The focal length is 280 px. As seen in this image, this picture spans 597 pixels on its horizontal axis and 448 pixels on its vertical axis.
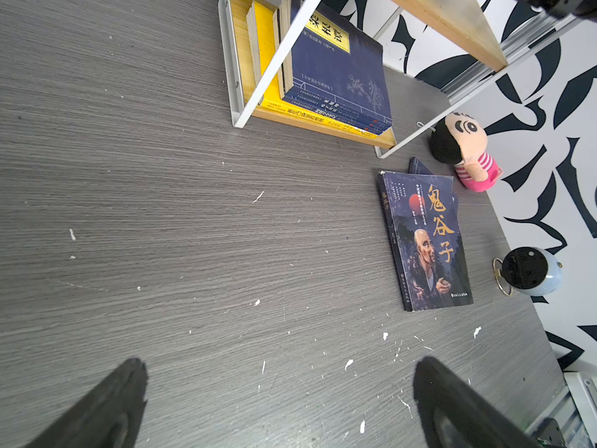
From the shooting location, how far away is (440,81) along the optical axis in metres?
0.84

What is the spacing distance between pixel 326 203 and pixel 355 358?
19.0 cm

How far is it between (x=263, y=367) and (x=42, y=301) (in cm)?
19.4

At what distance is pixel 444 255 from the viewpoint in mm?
489

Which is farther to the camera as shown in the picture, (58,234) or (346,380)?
(346,380)

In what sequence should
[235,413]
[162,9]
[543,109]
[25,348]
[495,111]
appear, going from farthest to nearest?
1. [495,111]
2. [543,109]
3. [162,9]
4. [235,413]
5. [25,348]

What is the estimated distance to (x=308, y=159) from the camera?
415 millimetres

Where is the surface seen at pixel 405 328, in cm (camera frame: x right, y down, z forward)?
(15.0, 13.9, 41.9)

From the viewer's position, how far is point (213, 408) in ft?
0.80

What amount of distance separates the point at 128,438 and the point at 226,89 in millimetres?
366

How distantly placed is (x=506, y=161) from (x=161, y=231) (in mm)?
872

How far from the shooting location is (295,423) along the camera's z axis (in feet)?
0.93

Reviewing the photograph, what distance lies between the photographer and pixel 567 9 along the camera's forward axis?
0.22m

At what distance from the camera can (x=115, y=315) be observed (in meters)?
0.22

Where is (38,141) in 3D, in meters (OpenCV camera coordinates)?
(-0.226, -0.067, 0.225)

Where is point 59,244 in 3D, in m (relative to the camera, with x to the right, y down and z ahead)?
(-0.194, 0.015, 0.214)

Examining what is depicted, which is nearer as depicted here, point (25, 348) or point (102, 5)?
point (25, 348)

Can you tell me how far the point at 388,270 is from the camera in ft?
1.44

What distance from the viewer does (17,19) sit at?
242mm

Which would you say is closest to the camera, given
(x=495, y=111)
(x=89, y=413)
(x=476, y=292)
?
(x=89, y=413)

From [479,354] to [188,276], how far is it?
49.7 cm

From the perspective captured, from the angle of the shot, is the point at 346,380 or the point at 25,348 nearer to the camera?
the point at 25,348

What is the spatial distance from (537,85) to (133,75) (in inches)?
35.43
